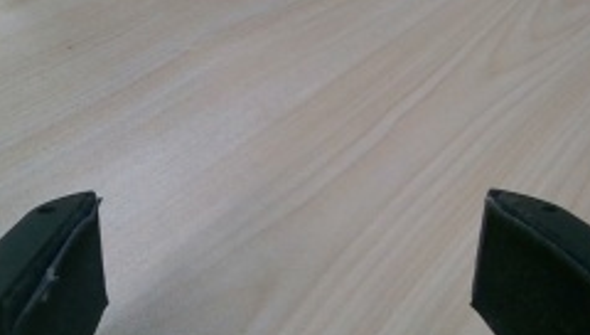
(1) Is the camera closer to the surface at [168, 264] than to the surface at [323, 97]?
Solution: yes
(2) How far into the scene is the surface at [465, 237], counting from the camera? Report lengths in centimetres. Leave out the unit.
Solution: 18.4
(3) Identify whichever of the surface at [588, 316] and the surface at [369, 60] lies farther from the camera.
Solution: surface at [369, 60]
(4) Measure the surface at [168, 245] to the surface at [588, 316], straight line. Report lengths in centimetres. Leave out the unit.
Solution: 10.3
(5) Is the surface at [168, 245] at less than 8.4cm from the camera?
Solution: no
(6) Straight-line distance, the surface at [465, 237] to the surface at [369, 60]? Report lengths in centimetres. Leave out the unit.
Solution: 7.6
